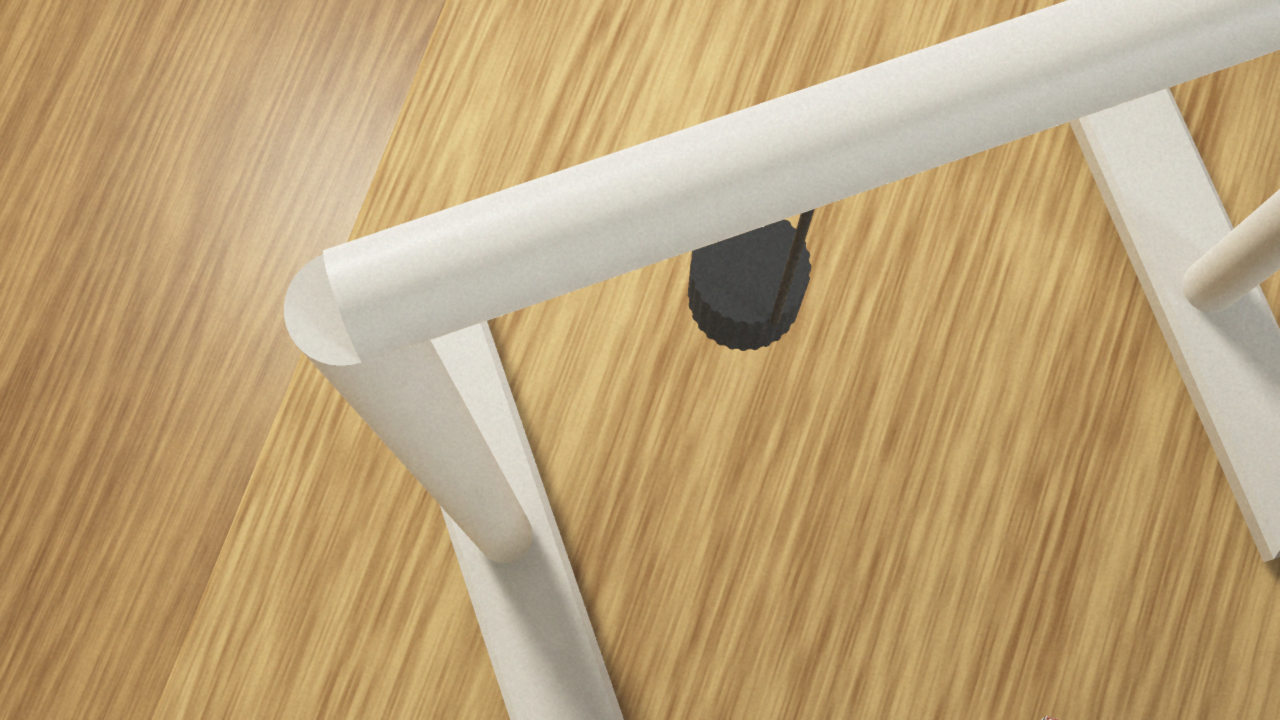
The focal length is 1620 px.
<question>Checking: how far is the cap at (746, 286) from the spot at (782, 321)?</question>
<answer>1.1 cm</answer>
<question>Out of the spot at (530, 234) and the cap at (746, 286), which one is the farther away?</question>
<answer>the cap at (746, 286)</answer>
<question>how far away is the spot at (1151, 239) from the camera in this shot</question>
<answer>48.3 cm</answer>
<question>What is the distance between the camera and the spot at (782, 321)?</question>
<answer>32.4 cm</answer>
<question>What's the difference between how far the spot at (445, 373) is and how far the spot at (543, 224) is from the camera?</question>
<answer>5.2 cm</answer>
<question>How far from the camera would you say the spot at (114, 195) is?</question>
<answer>142.4 cm</answer>
